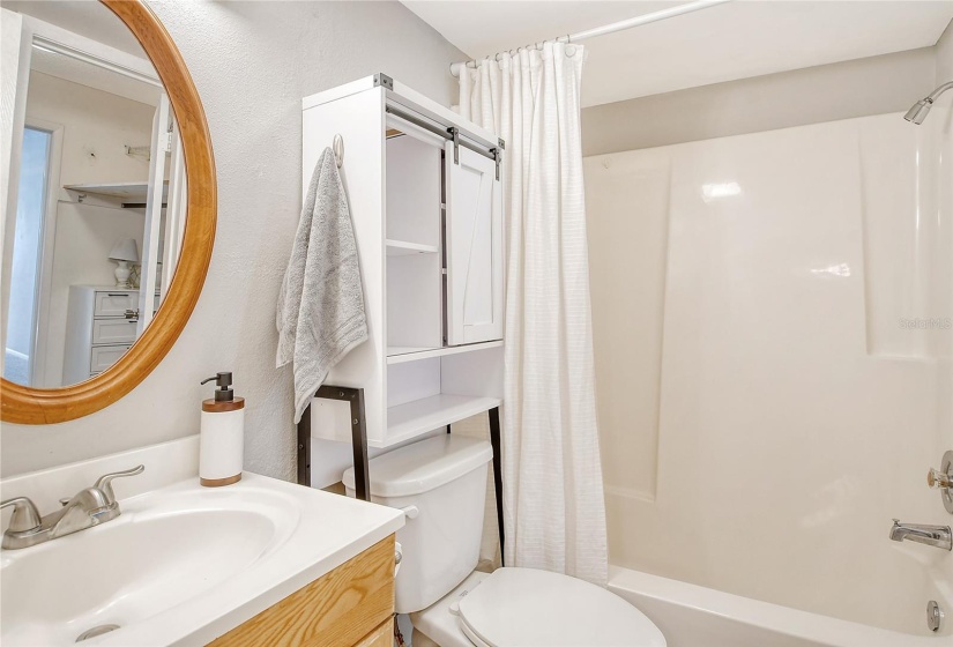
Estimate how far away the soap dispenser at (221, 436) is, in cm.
101.4
